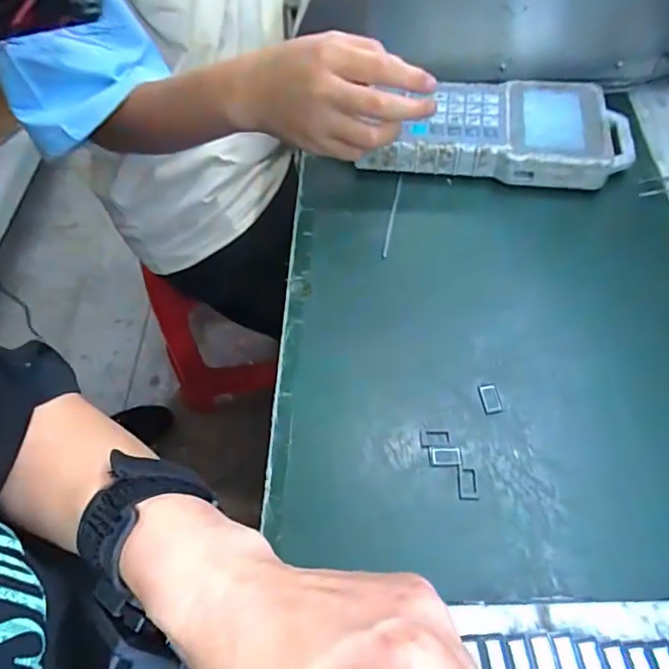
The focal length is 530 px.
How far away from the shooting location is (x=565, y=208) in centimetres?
42.9

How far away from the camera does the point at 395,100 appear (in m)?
0.368

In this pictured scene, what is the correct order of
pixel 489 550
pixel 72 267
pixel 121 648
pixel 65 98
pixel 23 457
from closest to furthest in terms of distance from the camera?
pixel 121 648 → pixel 23 457 → pixel 489 550 → pixel 65 98 → pixel 72 267

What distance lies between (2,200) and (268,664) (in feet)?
4.674

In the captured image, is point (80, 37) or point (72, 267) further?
point (72, 267)

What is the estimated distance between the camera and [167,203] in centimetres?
64.4

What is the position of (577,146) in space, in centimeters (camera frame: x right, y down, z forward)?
(19.2, -14.9, 41.6)

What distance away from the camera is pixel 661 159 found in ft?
1.430

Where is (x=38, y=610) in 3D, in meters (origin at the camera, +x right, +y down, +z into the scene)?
(-0.128, 0.119, 0.227)

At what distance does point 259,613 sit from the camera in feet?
0.600

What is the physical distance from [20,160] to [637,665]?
4.775 feet

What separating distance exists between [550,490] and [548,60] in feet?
1.308

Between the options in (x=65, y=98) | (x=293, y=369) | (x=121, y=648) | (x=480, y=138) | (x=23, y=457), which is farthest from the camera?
(x=65, y=98)

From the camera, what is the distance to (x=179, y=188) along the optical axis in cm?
62.9

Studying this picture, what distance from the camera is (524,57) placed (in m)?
0.489

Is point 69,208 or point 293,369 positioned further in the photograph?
point 69,208

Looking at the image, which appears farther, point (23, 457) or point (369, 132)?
point (369, 132)

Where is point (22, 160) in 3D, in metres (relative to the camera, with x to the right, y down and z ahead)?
(-0.744, -0.414, 1.250)

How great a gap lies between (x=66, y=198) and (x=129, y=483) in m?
1.279

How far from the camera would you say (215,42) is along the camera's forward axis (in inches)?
21.86

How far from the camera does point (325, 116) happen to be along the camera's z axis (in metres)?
0.373

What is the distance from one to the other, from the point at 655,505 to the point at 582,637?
0.092 metres

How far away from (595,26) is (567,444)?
0.372m
